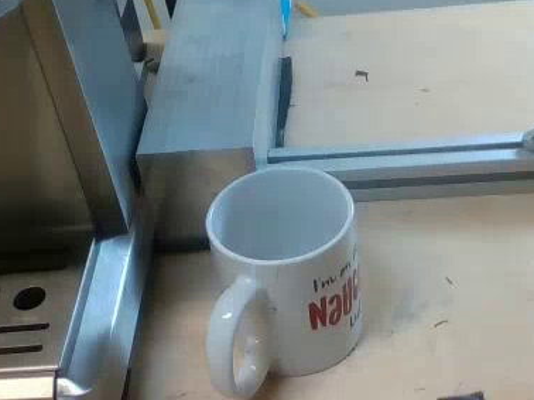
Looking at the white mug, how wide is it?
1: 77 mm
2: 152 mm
1
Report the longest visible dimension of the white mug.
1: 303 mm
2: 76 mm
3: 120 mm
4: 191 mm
3
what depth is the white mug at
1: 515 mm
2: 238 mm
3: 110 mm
1
